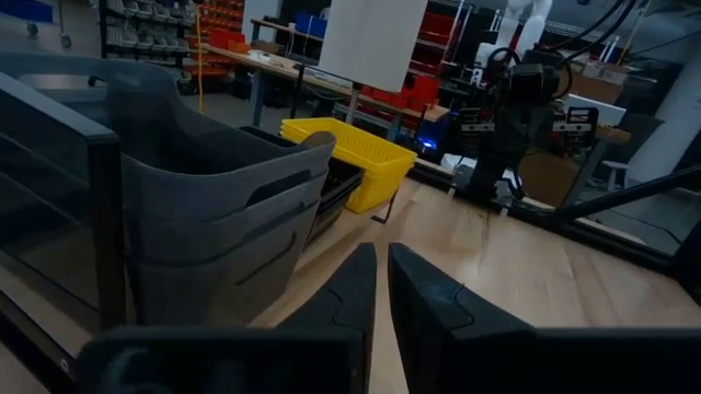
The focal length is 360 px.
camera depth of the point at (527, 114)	521mm.
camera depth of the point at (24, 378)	199mm.
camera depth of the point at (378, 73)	610mm.
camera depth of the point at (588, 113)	501mm.
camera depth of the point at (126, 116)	305mm.
